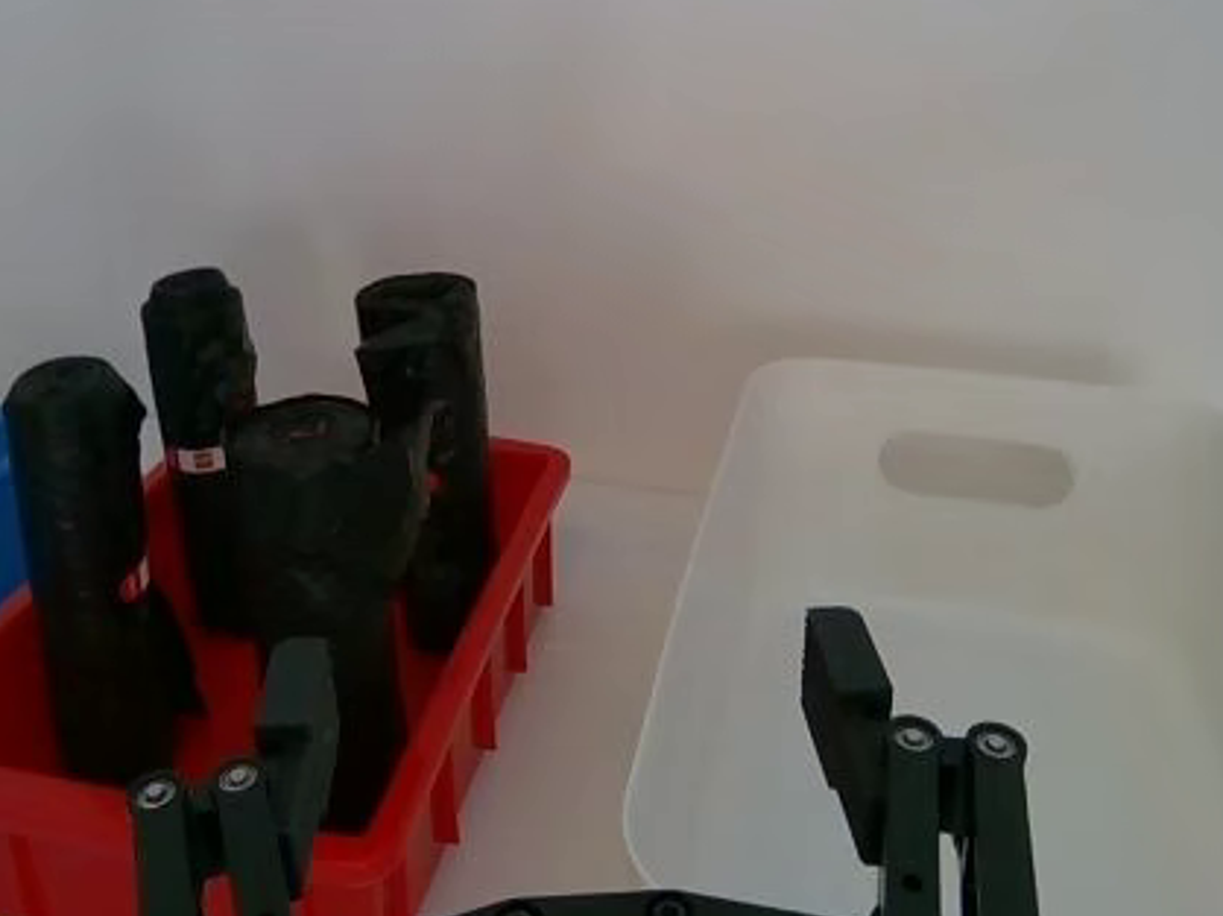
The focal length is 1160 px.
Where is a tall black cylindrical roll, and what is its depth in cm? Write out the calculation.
Pixel: (121, 680)
Endpoints: (29, 582), (144, 560)
Apparent span = √((144 - 29)² + (582 - 560)²) = 117 px
Real span ≈ 3.7 cm
Distance = focal length × real span / apparent span = 1160 × 3.7 / 117 = 36.7 cm
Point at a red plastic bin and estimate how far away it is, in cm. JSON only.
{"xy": [24, 847], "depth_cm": 34.6}
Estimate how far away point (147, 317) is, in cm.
45.3
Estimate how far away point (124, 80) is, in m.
0.614
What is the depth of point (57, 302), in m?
0.684
